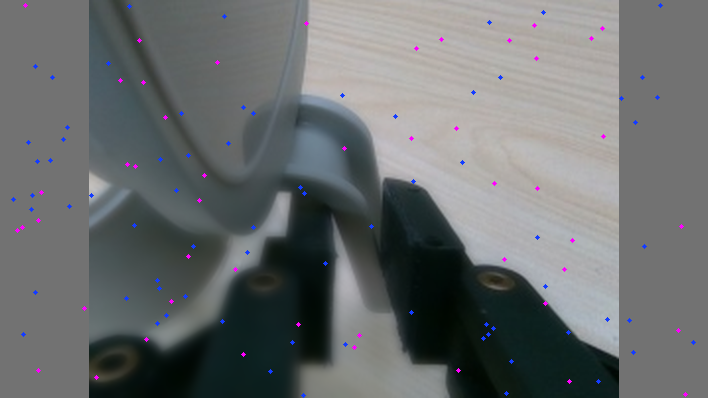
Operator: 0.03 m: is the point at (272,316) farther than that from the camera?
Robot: yep
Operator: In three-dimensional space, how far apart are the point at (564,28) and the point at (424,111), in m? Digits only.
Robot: 0.102
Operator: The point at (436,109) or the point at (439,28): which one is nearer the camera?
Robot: point at (436,109)
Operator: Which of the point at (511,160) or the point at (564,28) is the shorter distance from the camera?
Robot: point at (511,160)
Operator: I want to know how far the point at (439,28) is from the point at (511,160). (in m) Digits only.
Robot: 0.106
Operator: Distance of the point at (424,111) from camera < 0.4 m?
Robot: yep
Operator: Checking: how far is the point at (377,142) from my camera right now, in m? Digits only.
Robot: 0.206
